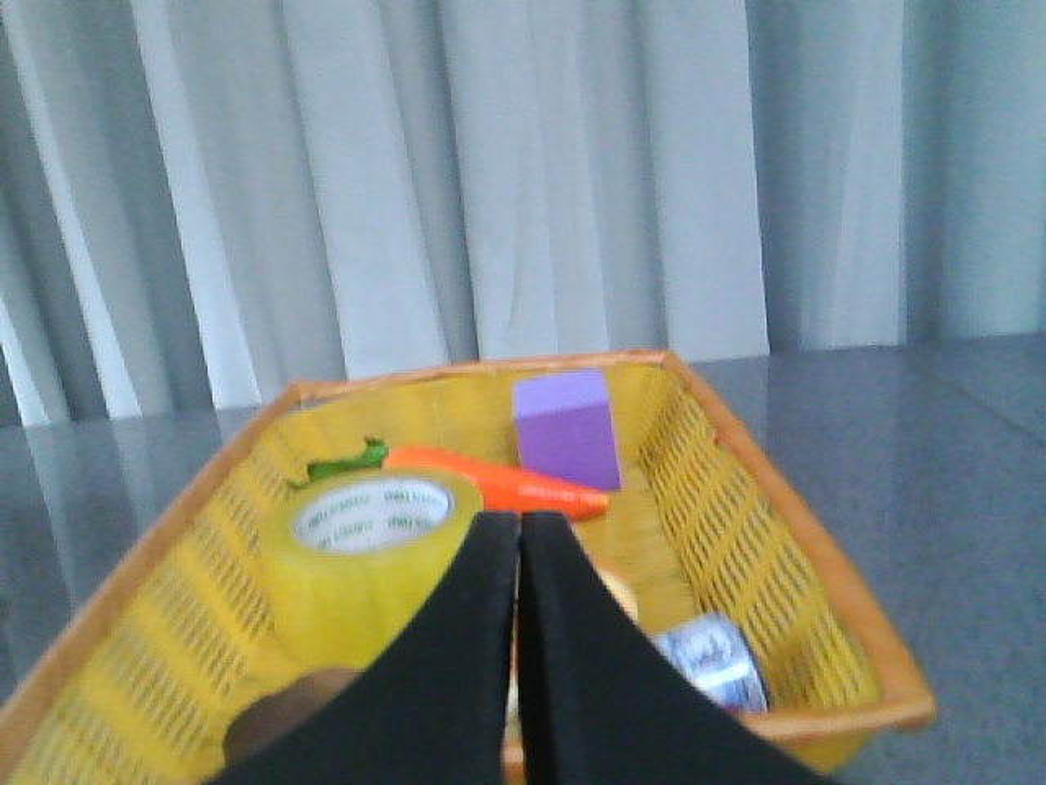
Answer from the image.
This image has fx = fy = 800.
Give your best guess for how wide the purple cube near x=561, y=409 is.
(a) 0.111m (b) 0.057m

b

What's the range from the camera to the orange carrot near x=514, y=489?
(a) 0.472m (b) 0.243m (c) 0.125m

a

